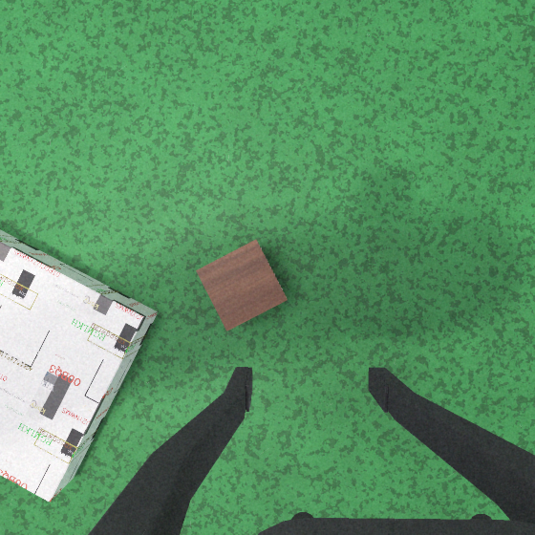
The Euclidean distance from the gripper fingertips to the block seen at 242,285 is 0.078 metres.
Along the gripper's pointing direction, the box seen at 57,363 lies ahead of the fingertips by 0.058 metres.
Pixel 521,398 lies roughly 0.223 metres from the fingertips.
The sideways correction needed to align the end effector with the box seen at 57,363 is 0.201 metres left.
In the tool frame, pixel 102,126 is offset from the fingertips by 0.182 metres left, 0.195 metres up and 0.096 metres forward.
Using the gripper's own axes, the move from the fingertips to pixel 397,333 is 0.092 metres right, 0.003 metres up and 0.084 metres forward.
